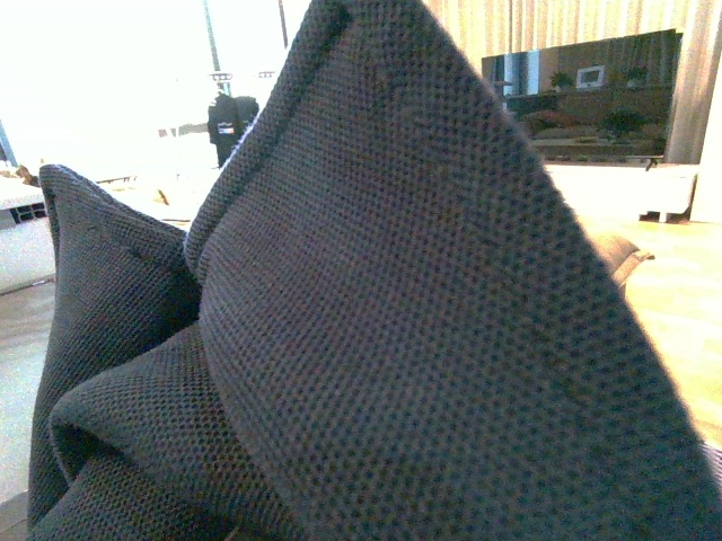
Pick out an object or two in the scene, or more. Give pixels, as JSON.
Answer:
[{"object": "dark screen", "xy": [598, 83]}, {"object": "clothes", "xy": [396, 316]}]

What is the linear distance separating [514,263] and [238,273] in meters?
0.038

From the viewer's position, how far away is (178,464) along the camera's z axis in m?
0.063

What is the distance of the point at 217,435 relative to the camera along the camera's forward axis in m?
0.063

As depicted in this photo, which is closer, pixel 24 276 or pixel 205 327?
pixel 205 327

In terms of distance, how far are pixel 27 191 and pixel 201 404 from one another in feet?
2.337

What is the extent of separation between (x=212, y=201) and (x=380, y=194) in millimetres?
28

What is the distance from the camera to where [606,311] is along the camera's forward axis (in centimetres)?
5.2

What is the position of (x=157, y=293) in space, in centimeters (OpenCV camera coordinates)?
(-3.6, 0.3, 8.0)

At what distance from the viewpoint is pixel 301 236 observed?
0.207 ft

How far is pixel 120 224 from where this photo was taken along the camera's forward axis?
0.271 feet

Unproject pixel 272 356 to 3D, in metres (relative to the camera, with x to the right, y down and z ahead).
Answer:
(-0.012, 0.011, 0.060)

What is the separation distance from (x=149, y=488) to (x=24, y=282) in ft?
2.222

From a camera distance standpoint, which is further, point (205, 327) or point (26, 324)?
point (26, 324)

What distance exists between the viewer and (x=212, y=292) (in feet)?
0.219

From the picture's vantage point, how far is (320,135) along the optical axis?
0.203ft

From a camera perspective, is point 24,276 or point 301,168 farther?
point 24,276

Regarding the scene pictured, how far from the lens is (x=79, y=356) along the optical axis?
3.18 inches
